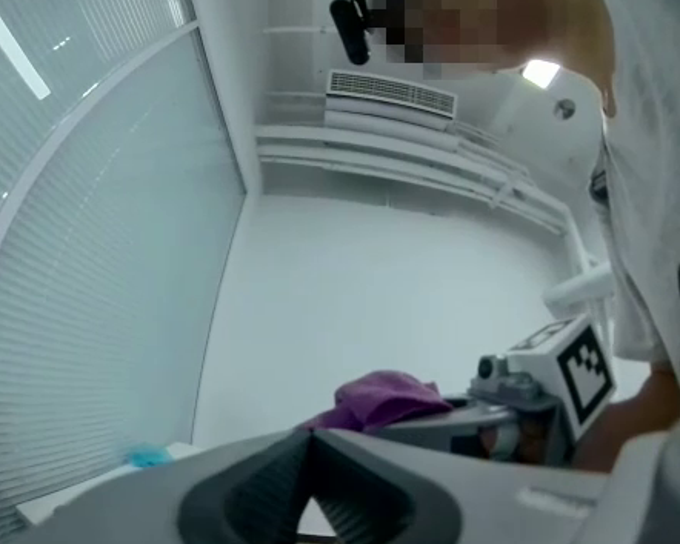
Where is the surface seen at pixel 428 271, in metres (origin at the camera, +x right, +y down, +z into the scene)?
(0.710, -0.017, 1.865)

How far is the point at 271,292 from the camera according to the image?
1553 mm

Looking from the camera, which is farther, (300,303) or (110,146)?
(300,303)

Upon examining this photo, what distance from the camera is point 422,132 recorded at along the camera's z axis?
5.570ft

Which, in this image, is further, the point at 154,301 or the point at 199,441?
the point at 199,441

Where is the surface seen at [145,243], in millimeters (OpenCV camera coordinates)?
(-703, -134, 683)

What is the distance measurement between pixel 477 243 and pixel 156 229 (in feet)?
8.000

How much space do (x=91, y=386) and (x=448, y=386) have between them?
1889 millimetres

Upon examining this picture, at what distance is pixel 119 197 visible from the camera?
53.9 centimetres

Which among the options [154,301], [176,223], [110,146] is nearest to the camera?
[110,146]

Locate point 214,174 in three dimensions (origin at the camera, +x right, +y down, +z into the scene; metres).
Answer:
(-0.687, -0.584, 1.184)

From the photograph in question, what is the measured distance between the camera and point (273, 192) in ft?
6.747

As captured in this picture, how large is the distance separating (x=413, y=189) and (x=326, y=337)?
68.63 inches

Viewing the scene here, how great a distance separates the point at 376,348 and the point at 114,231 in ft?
4.896

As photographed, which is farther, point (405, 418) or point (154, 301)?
point (154, 301)

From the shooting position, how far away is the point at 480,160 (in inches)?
71.71

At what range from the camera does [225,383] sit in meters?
1.188

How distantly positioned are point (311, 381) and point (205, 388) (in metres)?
0.657

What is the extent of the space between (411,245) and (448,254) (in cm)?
34.6

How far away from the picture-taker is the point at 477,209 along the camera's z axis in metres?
2.387

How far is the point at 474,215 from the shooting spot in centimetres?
232.0

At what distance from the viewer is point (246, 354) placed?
51.56 inches

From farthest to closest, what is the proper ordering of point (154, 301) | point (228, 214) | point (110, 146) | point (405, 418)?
point (228, 214), point (154, 301), point (110, 146), point (405, 418)
